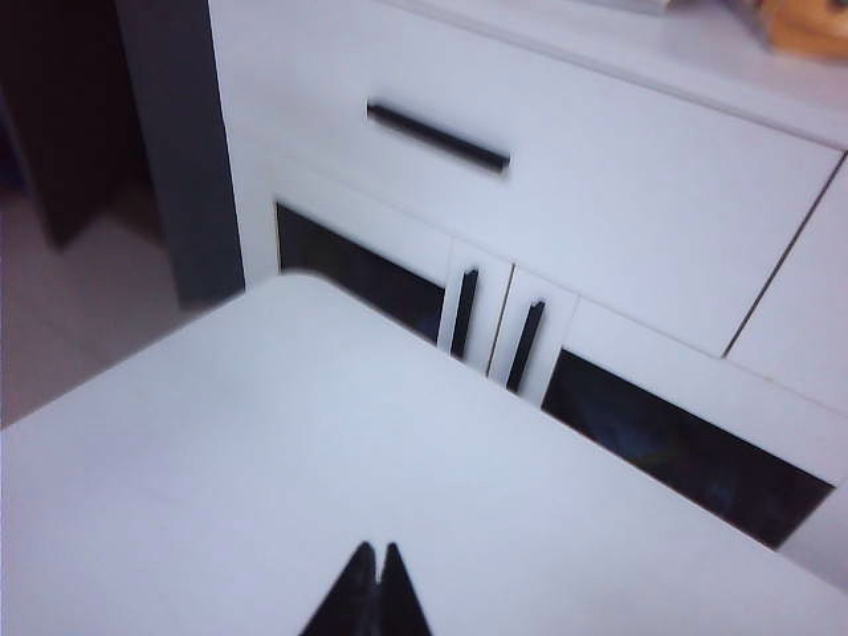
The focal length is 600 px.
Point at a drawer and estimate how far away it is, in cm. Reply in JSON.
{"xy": [657, 204], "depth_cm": 47.3}
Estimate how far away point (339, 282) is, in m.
0.76
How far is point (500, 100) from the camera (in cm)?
50.4
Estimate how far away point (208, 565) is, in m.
0.44
